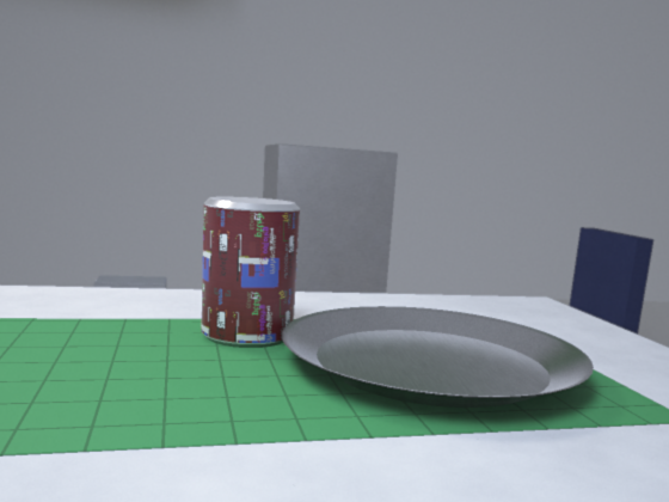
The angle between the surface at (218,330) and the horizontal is 90 deg.
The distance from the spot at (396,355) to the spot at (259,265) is 122 mm.
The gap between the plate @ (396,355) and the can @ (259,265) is 4 mm.
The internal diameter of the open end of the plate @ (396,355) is 219 mm.
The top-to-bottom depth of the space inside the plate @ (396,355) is 15 mm.
